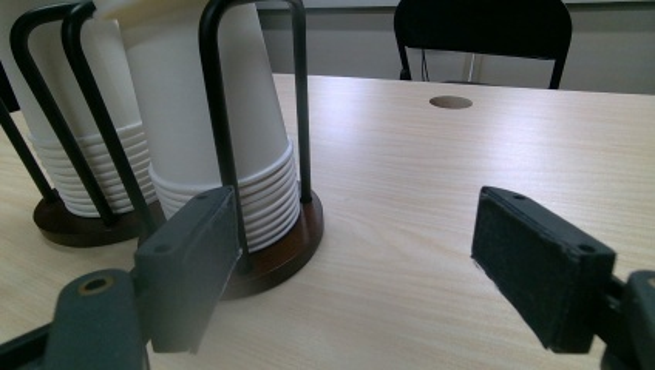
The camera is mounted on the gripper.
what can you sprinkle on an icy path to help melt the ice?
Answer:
salt
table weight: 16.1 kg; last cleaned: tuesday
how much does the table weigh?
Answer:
16.1 kg
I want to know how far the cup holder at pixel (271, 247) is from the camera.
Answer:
About 180 mm.
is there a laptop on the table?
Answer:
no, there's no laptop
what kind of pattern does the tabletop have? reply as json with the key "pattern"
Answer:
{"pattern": "light wood grain"}
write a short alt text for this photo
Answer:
a robot gripper reaches over a table near stacks of paper cups in dark holders.
